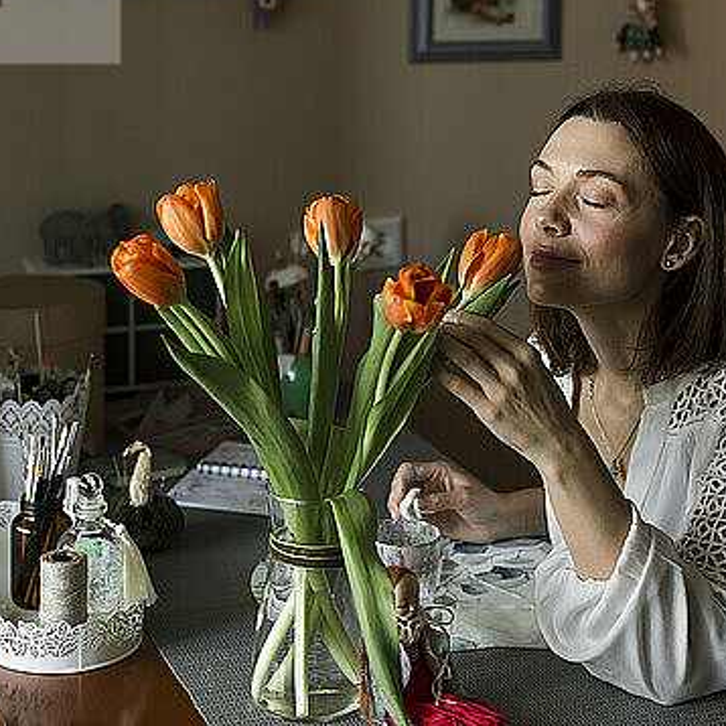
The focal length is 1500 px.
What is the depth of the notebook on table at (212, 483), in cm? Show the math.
Edges: (169, 492), (267, 492)
Physical size ≈ 11.7 cm
Size in pixels = 267 - 169 = 98 px
Depth = focal length · physical size / size in pixels = 1500 · 11.7 / 98 = 179.1 cm
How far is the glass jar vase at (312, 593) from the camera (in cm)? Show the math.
Edges: (294, 502), (284, 720)
Physical size ≈ 16.9 cm
Size in pixels = √((294 - 284)² + (720 - 502)²) = 218 px
Depth = focal length · physical size / size in pixels = 1500 · 16.9 / 218 = 116.3 cm
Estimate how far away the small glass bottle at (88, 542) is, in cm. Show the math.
Edges: (69, 478), (115, 610)
Physical size ≈ 12.5 cm
Size in pixels = √((115 - 69)² + (610 - 478)²) = 140 px
Depth = focal length · physical size / size in pixels = 1500 · 12.5 / 140 = 133.9 cm
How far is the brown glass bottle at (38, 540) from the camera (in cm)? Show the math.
Edges: (55, 501), (15, 605)
Physical size ≈ 10.1 cm
Size in pixels = √((55 - 15)² + (605 - 501)²) = 111 px
Depth = focal length · physical size / size in pixels = 1500 · 10.1 / 111 = 136.5 cm
